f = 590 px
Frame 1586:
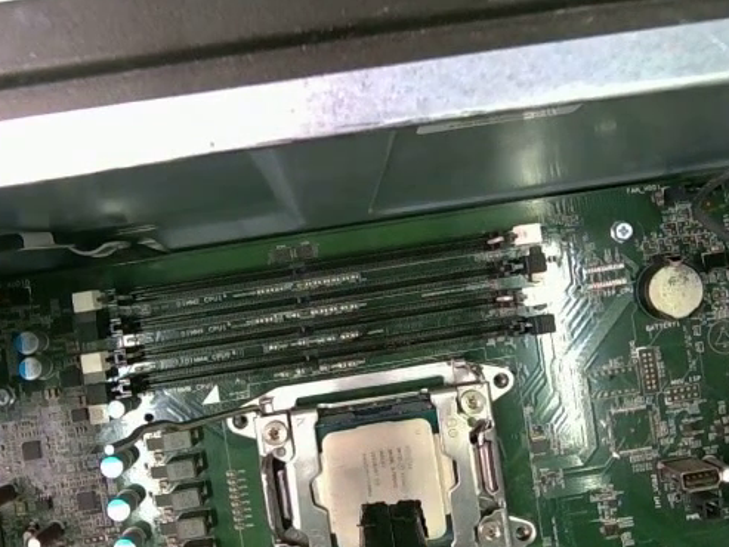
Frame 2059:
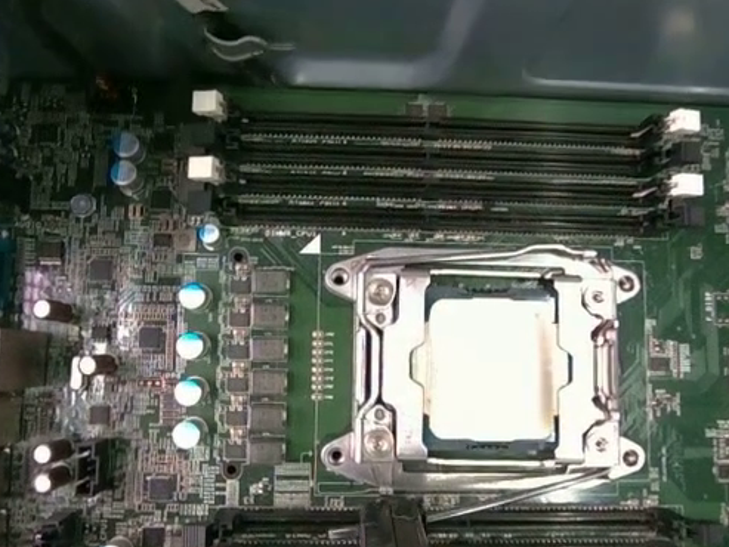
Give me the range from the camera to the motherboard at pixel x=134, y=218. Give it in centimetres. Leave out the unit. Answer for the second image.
18.7

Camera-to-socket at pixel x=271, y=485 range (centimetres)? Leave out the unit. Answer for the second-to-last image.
20.2

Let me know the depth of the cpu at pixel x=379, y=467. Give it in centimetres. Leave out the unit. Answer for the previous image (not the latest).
20.1

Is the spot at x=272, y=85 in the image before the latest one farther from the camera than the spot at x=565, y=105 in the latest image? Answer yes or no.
No

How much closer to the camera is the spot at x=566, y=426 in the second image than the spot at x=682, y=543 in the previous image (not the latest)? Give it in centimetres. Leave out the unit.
3.2

